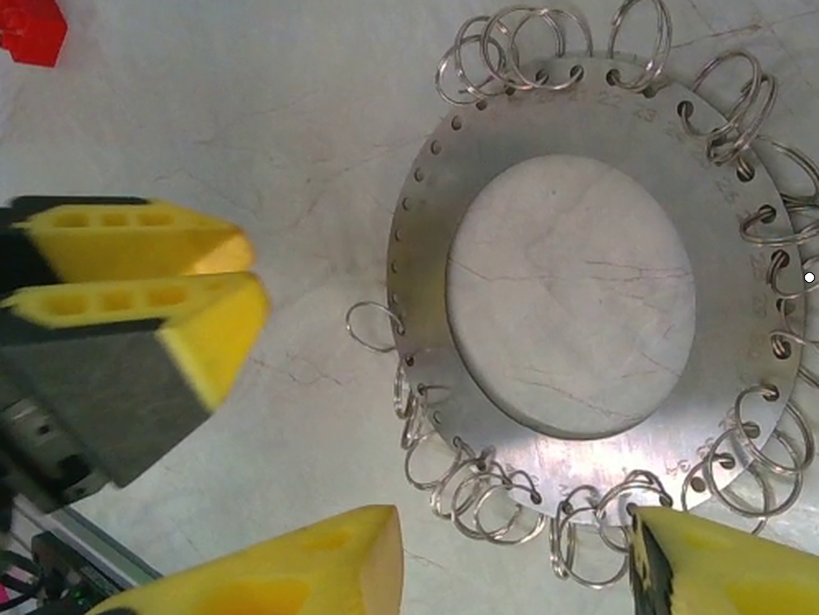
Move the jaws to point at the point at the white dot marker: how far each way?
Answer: right by 72 mm, up by 7 mm
